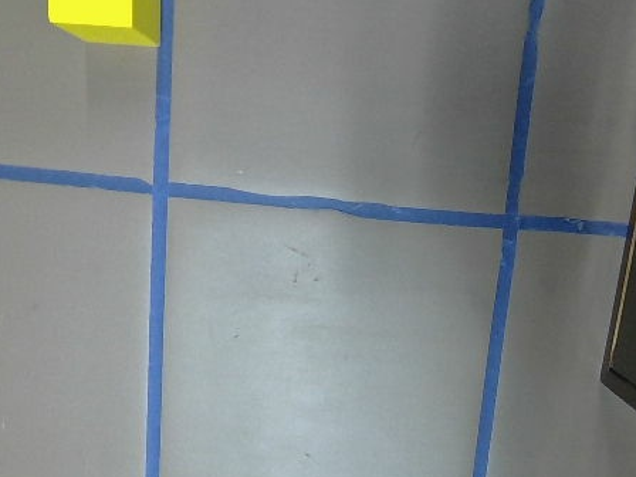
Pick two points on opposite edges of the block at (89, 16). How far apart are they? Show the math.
Physical span ≈ 6.5 cm
Opposite edges: (48, 16), (159, 16)
Span in pixels = 159 − 48 = 111 px
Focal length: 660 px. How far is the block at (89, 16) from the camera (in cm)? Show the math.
Distance from the camera = focal length × physical span ÷ span in pixels = 660 × 6.5 ÷ 111 = 38.6 cm
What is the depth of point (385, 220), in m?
0.453
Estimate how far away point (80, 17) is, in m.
0.375
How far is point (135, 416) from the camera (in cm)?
47.5
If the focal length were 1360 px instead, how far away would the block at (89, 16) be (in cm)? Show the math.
Distance from the camera = focal length × physical span ÷ span in pixels = 1360 × 6.5 ÷ 111 = 79.6 cm
